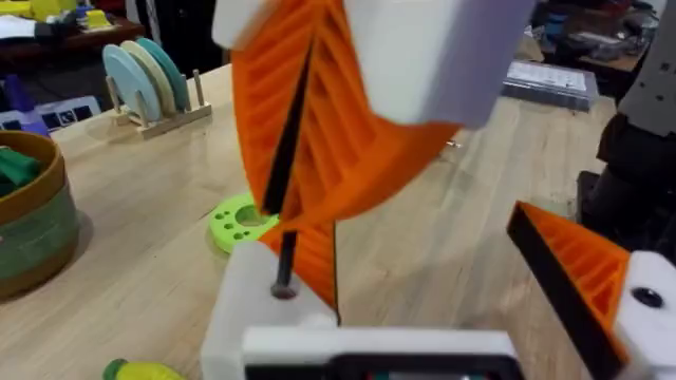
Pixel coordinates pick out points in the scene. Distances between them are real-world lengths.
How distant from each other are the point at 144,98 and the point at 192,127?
0.260 ft

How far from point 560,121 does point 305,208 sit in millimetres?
718

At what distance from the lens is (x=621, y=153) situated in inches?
14.67

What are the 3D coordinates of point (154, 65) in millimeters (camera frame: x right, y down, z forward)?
(-253, -179, 539)

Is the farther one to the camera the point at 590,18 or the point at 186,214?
the point at 590,18

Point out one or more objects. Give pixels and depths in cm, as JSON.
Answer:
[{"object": "bucket", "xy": [37, 226], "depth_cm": 31.8}]

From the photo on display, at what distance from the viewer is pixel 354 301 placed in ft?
1.151

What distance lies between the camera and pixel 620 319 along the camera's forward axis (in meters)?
0.110

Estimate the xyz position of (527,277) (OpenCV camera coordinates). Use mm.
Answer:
(194, 84, 387)

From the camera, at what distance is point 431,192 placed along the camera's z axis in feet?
1.633

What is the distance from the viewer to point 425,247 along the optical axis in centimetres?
41.3

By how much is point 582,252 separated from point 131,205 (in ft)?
1.462

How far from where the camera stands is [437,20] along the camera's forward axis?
83 millimetres

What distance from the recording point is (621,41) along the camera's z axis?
1.303 meters

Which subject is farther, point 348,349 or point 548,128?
point 548,128

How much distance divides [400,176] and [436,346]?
0.049 metres

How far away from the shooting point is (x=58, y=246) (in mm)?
344
